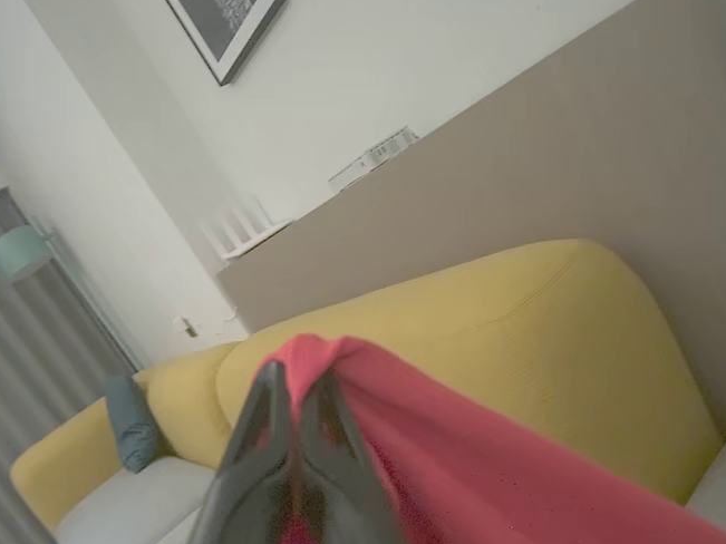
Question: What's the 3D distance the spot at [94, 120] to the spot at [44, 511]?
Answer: 1.78 m

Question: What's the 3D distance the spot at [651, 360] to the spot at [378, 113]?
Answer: 0.90 m

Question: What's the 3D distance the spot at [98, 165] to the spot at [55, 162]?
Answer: 0.51 m

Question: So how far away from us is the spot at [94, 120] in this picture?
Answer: 1.86 m

